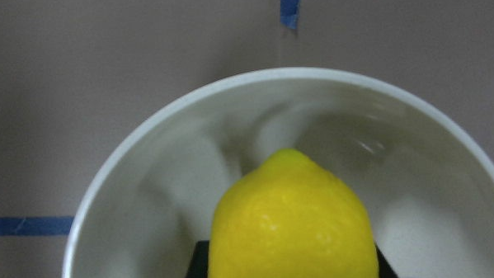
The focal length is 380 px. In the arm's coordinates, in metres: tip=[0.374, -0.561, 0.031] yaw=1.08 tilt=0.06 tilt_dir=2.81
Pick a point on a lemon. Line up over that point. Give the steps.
Lemon: at (293, 253)
Going straight down, the gripper lands at: (284, 260)
Gap right in the picture ~ 0.001 m
Gap up in the picture ~ 0.019 m
Picture right, in the arm's axes = (cos(yaw), sin(yaw)) = (cos(1.08), sin(1.08)) = (0.471, 0.882)
Picture up, in the arm's axes = (-sin(yaw), cos(yaw)) = (-0.882, 0.471)
Move = gap right * picture right + gap up * picture up = 0.001 * (0.471, 0.882) + 0.019 * (-0.882, 0.471) = (-0.016, 0.010) m
New position = tip + move = (0.374, -0.561) + (-0.016, 0.010) = (0.358, -0.551) m
Length of the move = sqrt((-0.016)**2 + 0.010**2) = 0.019 m
Already lined up (within 0.02 m)? 0.019 < 0.02, so yes
